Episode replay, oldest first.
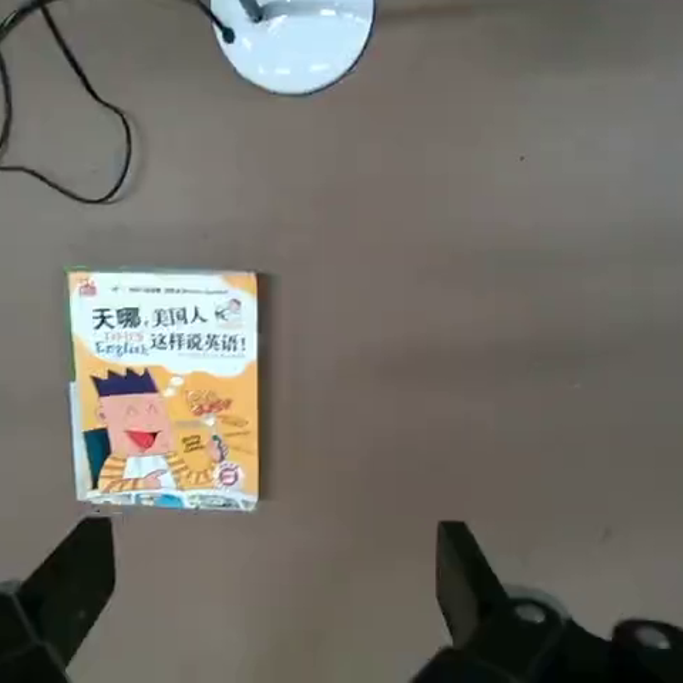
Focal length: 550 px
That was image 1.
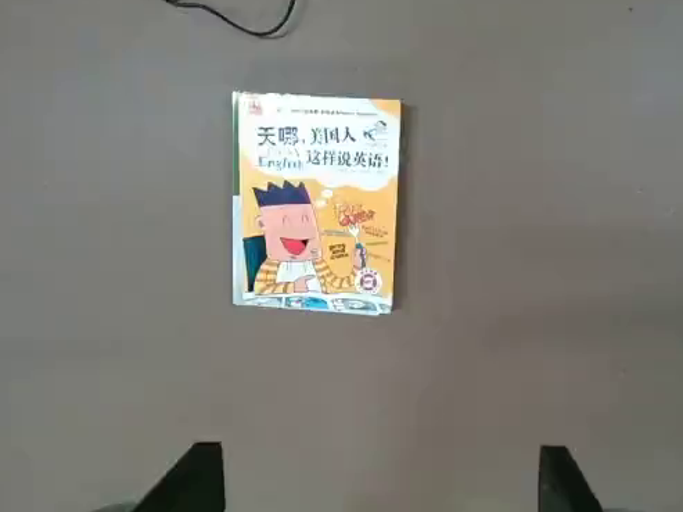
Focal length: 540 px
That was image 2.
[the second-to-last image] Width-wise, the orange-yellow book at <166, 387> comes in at 0.18 m.
